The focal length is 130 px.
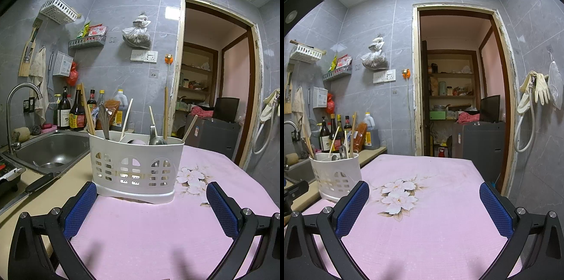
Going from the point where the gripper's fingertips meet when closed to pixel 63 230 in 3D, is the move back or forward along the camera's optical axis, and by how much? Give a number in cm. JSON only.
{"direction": "back", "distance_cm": 7.6}

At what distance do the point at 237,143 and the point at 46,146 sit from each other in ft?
5.452

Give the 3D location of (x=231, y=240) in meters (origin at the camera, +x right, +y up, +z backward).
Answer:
(0.154, -0.174, -0.136)

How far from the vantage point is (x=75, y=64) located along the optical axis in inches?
29.21

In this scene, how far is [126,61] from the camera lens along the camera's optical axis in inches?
30.25

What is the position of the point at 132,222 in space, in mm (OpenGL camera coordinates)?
(-16, -140, -195)

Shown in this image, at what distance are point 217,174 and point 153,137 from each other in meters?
0.289

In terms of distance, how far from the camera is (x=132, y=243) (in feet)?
0.497

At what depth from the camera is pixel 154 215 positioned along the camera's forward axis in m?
0.213

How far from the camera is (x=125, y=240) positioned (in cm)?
15.6

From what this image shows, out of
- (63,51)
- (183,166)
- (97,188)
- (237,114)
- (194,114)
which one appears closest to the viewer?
(97,188)

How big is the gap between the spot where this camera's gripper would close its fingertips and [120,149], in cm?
10.7

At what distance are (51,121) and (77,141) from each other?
280 millimetres

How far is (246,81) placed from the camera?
39.22 inches

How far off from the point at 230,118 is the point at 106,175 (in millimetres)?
1478

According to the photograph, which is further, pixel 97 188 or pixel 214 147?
pixel 214 147

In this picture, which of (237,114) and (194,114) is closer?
(237,114)

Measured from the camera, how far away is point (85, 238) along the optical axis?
0.146 meters

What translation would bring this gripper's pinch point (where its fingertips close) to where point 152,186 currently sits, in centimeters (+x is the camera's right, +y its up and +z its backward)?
(1.4, -4.8, -11.3)

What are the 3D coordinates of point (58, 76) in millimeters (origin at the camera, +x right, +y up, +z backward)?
(-549, 421, -682)

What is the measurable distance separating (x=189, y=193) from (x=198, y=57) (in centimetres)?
235.5

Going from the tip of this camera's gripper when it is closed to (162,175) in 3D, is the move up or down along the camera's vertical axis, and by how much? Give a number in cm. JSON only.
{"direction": "down", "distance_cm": 2.6}

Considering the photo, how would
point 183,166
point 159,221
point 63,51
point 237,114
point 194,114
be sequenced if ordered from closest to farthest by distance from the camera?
point 159,221 → point 183,166 → point 63,51 → point 237,114 → point 194,114

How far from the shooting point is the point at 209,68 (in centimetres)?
177.0

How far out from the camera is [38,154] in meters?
0.507

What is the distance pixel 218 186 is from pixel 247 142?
3.645 ft

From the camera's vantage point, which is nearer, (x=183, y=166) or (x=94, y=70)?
(x=183, y=166)
